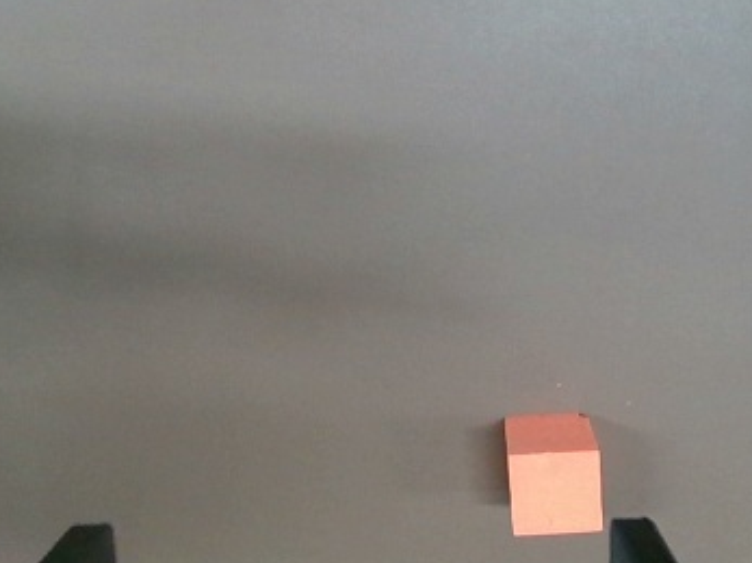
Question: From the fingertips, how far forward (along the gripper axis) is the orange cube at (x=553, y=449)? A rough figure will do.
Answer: 38 centimetres

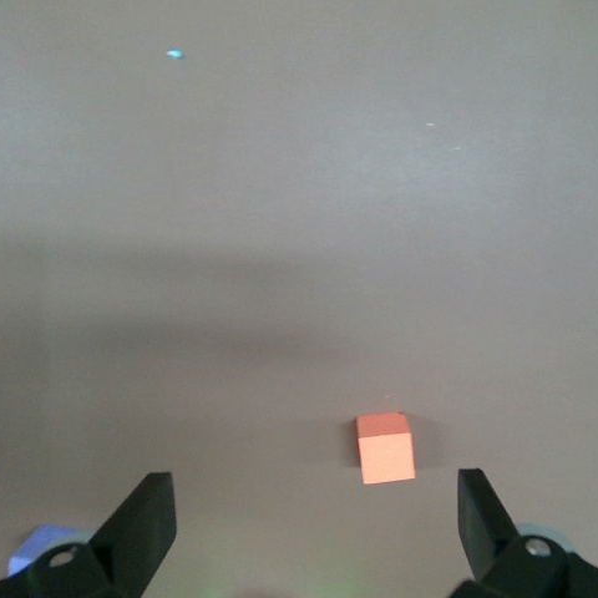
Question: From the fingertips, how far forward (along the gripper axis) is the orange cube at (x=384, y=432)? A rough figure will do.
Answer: 39 centimetres

